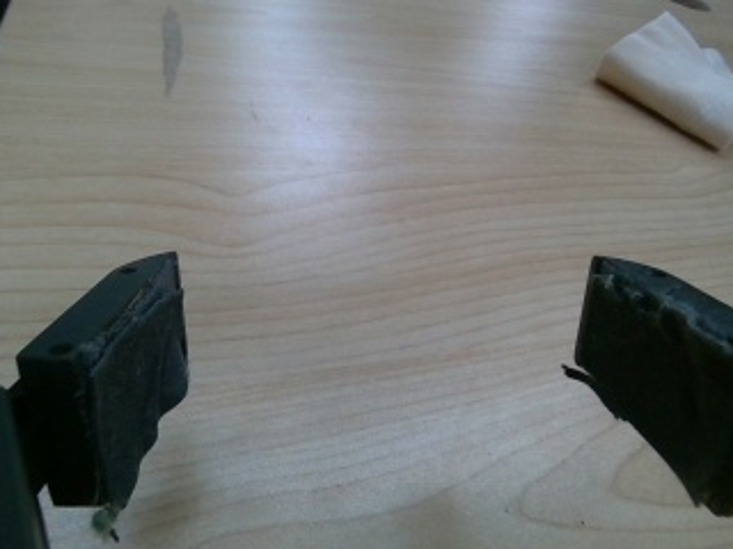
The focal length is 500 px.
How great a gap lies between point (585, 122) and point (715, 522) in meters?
0.20

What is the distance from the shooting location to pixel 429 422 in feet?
0.44

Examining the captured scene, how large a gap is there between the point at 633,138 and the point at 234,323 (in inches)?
9.08

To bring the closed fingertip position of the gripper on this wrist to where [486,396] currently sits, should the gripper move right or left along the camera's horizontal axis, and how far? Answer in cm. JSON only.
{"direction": "right", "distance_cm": 3.1}

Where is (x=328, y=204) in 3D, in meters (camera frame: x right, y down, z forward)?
(-0.013, -0.024, 0.174)

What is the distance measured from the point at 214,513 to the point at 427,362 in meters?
0.07

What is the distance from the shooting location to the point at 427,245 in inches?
6.69

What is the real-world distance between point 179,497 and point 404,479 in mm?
53

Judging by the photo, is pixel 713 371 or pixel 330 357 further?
pixel 330 357

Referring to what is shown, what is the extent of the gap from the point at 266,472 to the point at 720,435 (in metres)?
0.09

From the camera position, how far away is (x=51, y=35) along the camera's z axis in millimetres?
205

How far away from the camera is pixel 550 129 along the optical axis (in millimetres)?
250

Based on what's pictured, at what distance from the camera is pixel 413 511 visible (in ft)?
0.39

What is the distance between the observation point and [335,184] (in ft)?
0.59

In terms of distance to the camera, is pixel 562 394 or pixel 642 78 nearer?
pixel 562 394

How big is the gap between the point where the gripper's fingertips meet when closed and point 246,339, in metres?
0.04

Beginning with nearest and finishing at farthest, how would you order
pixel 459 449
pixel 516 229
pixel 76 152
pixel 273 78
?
pixel 459 449 → pixel 76 152 → pixel 516 229 → pixel 273 78

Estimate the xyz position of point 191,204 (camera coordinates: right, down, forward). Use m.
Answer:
(-0.057, -0.023, 0.158)

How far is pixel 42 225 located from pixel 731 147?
331 millimetres

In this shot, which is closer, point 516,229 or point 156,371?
point 156,371

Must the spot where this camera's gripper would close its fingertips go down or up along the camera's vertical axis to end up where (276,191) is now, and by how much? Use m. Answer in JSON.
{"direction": "up", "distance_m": 0.036}

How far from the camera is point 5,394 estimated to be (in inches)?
2.40

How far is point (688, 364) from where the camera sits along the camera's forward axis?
2.97 inches

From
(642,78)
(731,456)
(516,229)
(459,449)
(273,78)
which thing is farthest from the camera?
(642,78)

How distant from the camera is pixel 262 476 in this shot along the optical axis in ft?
0.37

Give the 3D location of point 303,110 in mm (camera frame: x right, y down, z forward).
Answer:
(-27, -70, 212)

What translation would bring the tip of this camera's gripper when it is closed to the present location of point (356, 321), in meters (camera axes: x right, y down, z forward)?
(-0.005, 0.007, 0.033)
